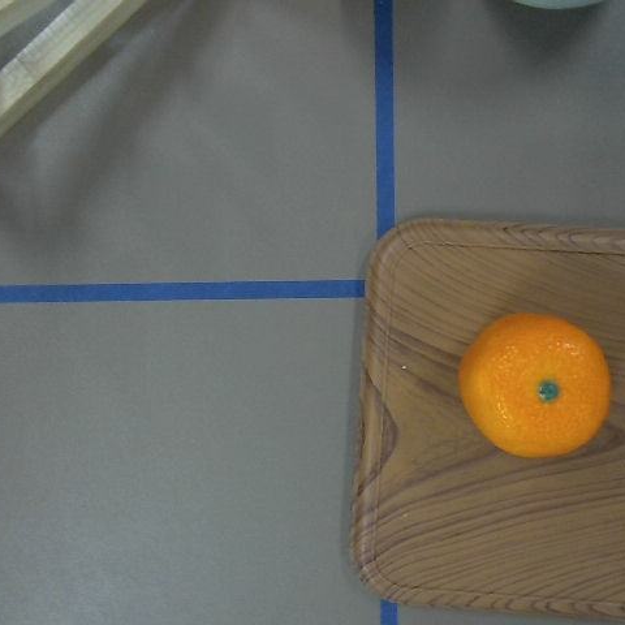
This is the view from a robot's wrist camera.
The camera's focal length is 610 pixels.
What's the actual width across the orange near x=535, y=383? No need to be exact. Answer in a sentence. The orange near x=535, y=383 measures 71mm across.
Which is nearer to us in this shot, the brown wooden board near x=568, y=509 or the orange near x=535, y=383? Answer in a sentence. Of the orange near x=535, y=383 and the brown wooden board near x=568, y=509, the one nearer the lens is the orange.
